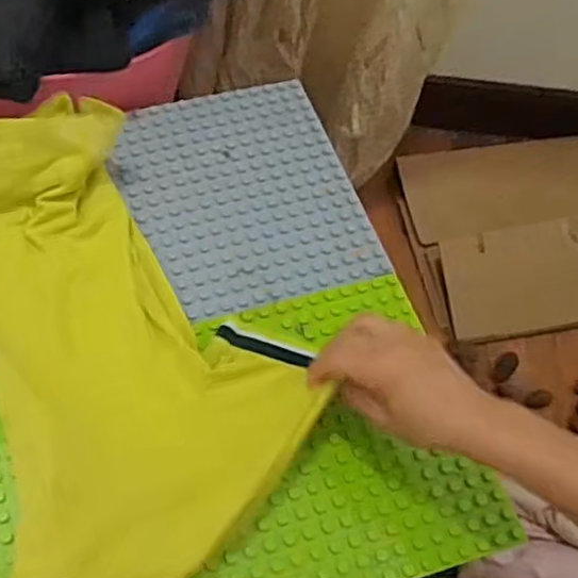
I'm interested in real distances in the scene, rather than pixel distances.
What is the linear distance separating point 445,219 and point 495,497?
66.0cm

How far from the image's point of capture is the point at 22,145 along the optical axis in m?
0.565

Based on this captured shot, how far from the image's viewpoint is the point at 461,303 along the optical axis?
1153 millimetres

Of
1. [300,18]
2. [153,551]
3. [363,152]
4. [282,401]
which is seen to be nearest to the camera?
[153,551]

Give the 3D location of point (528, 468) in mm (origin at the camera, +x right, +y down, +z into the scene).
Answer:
(151, 116, 455)

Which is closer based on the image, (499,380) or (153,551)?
(153,551)

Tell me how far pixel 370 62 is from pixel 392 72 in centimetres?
3.7

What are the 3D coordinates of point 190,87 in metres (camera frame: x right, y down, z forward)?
(-0.133, -0.264, 0.900)

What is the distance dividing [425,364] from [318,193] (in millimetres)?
265

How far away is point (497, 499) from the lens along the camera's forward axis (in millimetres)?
567

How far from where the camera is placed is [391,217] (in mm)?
1068

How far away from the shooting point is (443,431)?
1.548 ft

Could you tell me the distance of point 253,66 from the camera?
89.4 cm

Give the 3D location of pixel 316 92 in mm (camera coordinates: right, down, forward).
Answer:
(35, -277, 997)

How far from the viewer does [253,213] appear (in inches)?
26.18

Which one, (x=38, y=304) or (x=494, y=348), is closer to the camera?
(x=38, y=304)

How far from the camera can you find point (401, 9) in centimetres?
80.0

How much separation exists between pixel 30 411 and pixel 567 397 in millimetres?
776

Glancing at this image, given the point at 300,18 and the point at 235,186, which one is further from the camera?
the point at 300,18

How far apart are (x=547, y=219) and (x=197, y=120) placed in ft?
1.991

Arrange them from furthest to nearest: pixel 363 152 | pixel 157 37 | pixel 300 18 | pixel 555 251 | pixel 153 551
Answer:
pixel 555 251, pixel 363 152, pixel 300 18, pixel 157 37, pixel 153 551

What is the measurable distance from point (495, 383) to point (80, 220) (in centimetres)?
62.7

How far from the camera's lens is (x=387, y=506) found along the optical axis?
1.806 feet
